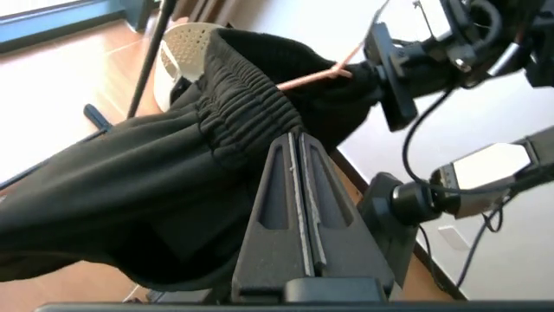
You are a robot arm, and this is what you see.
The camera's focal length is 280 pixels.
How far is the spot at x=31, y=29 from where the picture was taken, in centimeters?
Approximately 111.2 cm.
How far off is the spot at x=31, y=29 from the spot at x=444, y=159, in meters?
Approximately 1.889 m.
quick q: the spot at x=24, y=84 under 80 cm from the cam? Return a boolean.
False
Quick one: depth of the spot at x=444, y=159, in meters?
Approximately 1.368 m.
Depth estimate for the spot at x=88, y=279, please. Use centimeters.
Approximately 96.4 cm.
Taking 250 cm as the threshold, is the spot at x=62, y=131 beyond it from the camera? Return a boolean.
False
